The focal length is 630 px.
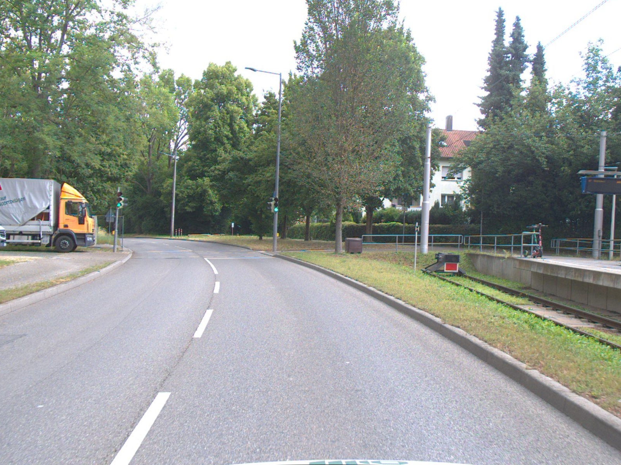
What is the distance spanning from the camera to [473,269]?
101ft

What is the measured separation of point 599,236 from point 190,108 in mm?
56297

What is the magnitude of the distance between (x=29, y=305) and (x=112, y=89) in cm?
2425

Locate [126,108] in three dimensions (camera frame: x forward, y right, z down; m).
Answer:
(36.16, -10.54, -6.79)

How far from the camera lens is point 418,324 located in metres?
10.0

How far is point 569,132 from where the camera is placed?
3667 centimetres

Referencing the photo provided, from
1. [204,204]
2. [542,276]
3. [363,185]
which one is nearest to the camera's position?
[542,276]

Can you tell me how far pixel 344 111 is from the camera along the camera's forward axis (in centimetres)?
2811

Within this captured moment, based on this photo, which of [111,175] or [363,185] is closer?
[363,185]

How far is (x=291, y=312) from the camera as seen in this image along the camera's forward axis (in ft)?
38.3

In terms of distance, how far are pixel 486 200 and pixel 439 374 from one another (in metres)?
34.4

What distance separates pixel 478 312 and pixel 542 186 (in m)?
30.8

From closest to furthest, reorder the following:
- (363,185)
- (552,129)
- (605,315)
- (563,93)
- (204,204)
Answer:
(605,315), (363,185), (552,129), (563,93), (204,204)

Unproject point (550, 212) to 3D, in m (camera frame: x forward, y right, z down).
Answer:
(39.51, 15.25, -1.22)

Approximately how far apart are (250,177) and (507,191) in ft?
58.9

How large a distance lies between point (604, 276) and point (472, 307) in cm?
755

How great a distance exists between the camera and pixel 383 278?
53.8ft

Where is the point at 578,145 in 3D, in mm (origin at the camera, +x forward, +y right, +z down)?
(35998, 15598, -4827)

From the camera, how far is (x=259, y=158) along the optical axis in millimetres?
43961

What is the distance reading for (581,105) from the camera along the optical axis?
3880cm

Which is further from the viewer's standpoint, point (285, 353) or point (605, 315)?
point (605, 315)

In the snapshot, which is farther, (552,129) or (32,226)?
(552,129)

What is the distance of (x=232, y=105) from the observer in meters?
76.9
